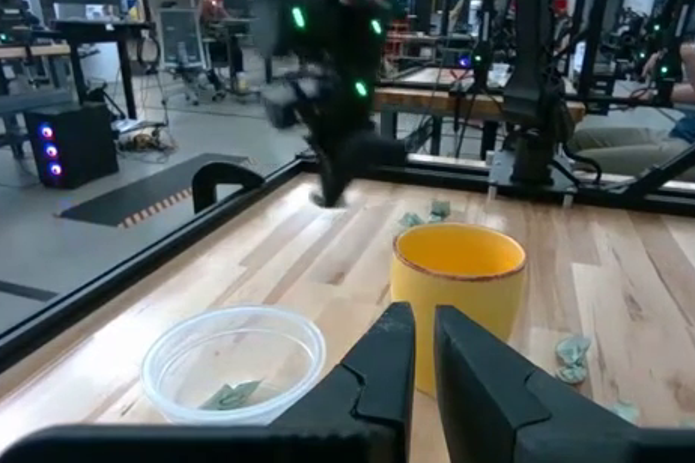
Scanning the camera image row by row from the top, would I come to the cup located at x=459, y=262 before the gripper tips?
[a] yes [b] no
a
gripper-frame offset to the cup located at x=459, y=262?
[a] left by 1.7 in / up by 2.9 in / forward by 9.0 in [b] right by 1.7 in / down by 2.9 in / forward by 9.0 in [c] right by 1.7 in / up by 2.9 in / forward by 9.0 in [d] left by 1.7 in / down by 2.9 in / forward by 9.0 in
b
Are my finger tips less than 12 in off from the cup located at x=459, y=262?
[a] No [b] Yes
b
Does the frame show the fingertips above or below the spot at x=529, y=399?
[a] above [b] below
a
